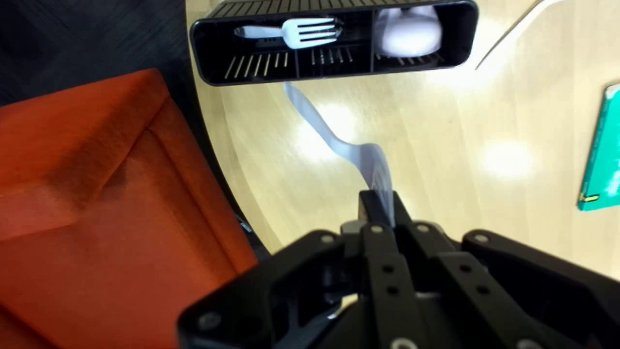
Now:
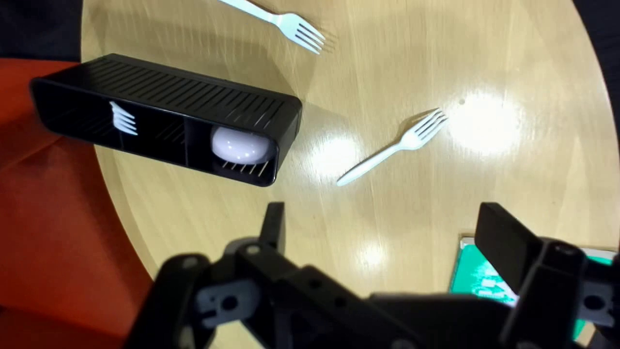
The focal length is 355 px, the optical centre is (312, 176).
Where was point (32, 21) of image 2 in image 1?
[28, 59]
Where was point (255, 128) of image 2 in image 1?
[444, 2]
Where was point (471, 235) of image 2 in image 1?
[616, 82]
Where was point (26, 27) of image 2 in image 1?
[22, 68]
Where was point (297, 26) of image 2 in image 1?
out of view
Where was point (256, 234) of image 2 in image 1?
[387, 163]
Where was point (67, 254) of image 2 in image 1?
[158, 275]
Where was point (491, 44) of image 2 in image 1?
out of view
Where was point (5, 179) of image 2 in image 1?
[80, 214]
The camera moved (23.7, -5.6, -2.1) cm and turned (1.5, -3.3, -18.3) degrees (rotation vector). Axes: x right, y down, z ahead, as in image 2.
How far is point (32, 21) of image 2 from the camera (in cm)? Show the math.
In image 1: (28, 59)
Lens distortion: small
Without the rotation = (28, 59) rotated by (-1.5, 3.3, 18.3) degrees = (109, -2)
Parallax in x = 109 − 32 = 77 px
Pixels from centre = 109 − 312 = -203 px
Depth = (focal length × move right − pixels from centre × move ahead) ÷ parallax = (355 × 23.7 − (-203) × (-2.1)) ÷ 77 = (8413.5 − 426.3) ÷ 77 = 7987.2 ÷ 77 = 103.7 cm
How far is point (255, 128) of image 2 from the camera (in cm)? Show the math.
In image 1: (444, 2)
Lens distortion: small
Without the rotation = (444, 2) rotated by (-1.5, 3.3, 18.3) degrees = (514, 63)
Parallax in x = 514 − 255 = 259 px
Pixels from centre = 514 − 312 = 202 px
Depth = (focal length × move right − pixels from centre × move ahead) ÷ parallax = (355 × 23.7 − 202 × (-2.1)) ÷ 259 = (8413.5 − (-424.2)) ÷ 259 = 8837.7 ÷ 259 = 34.1 cm
